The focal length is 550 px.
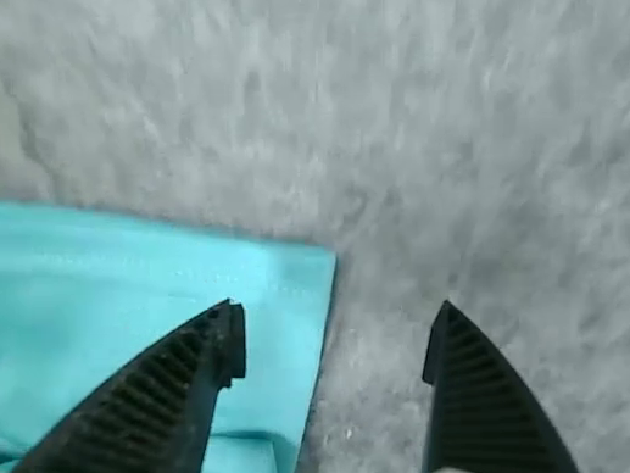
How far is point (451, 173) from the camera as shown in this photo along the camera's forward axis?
0.130 meters

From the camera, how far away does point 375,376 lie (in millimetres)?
151

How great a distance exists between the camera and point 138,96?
12.3 cm

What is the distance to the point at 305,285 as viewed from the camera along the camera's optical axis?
14.0 cm

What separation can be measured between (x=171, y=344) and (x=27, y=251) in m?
0.055

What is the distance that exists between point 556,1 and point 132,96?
0.300ft

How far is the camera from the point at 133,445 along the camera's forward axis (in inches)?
3.40

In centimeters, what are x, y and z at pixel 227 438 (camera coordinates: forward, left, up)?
(15.9, 2.5, -5.8)

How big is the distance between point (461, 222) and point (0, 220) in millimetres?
114

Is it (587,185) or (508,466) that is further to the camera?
(587,185)

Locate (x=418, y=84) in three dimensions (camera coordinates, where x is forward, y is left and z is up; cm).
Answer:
(12.3, -2.2, 3.3)

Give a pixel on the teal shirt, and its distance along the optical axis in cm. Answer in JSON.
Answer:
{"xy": [79, 313], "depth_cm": 14.7}

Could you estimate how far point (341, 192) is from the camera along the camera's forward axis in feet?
0.433

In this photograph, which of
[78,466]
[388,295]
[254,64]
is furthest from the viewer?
[388,295]

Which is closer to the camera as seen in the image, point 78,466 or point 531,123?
point 78,466

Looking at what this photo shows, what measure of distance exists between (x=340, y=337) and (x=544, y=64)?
79 mm

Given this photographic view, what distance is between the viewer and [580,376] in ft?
0.496

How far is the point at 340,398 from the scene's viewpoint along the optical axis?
0.505ft
